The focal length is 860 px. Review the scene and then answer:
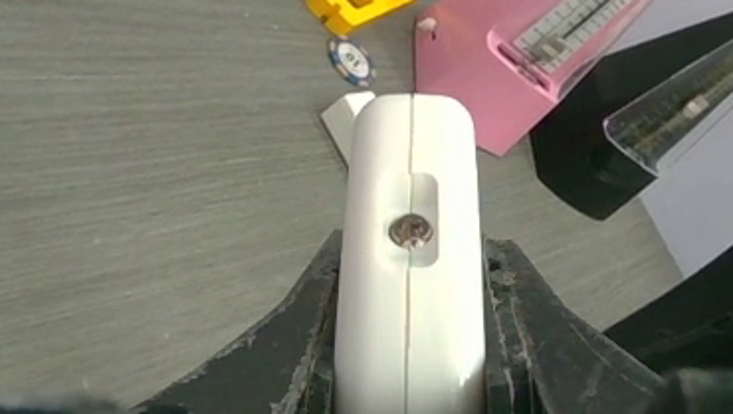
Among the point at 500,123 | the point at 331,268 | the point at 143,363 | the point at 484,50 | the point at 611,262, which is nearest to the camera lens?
the point at 331,268

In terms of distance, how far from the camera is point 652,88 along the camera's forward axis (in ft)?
2.113

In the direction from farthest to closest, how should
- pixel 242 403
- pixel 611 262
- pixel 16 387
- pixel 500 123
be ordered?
pixel 611 262
pixel 500 123
pixel 16 387
pixel 242 403

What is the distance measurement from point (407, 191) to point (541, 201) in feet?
1.908

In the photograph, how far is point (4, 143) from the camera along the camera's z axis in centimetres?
36.2

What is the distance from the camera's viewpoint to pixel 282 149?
481 millimetres

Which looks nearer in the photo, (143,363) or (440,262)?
(440,262)

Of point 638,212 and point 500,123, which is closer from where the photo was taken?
point 500,123

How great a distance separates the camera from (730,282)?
0.195m

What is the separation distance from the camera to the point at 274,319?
10.6 cm

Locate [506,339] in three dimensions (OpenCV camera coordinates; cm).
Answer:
(1.7, 1.5, 10.0)

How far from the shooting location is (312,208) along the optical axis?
1.563 ft

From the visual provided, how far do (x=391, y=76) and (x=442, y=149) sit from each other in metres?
0.497

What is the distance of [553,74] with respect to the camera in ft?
1.998

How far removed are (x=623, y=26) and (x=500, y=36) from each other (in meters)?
0.087

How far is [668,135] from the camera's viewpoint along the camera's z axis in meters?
0.669

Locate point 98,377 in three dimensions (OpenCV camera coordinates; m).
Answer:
(-0.102, 0.065, 0.343)

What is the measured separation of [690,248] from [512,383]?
78.2cm

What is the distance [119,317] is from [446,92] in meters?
0.321

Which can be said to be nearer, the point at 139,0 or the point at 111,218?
the point at 111,218

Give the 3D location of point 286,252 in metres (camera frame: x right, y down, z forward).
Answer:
(-0.040, 0.023, 0.447)

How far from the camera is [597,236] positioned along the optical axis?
71.3 centimetres

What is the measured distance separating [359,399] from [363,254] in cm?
1.8
